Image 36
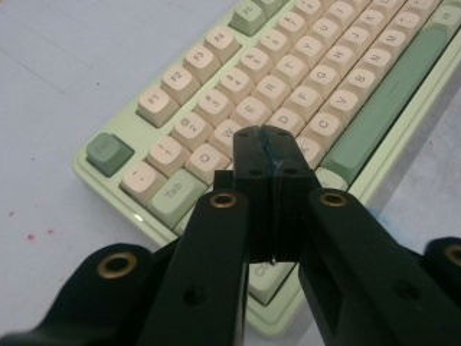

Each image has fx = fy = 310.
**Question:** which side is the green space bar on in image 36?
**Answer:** right

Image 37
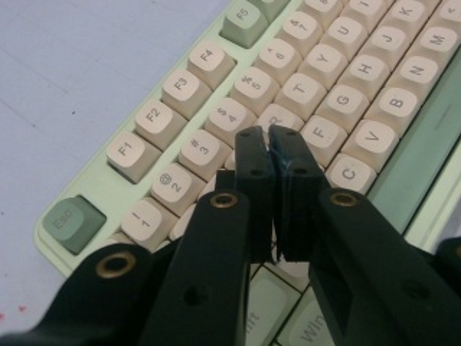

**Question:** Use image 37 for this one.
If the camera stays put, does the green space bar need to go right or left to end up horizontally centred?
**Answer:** left

